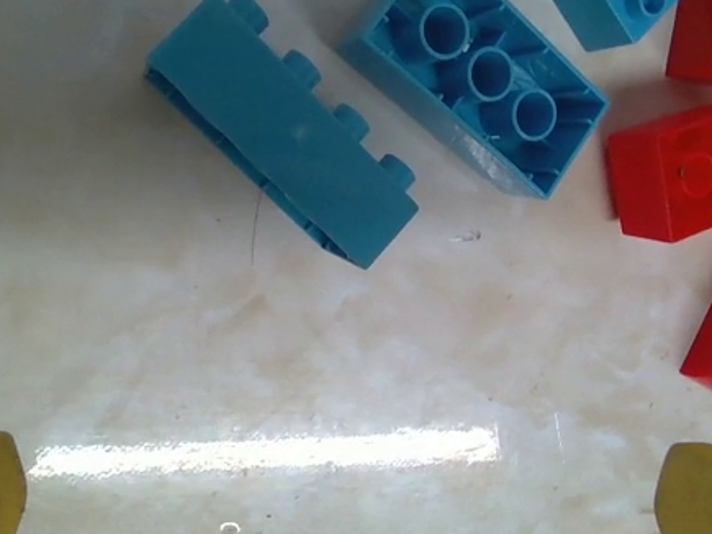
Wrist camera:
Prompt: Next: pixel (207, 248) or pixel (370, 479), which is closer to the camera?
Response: pixel (207, 248)

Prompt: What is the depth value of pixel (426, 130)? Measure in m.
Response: 0.175

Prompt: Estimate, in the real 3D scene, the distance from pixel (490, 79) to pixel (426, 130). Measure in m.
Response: 0.023

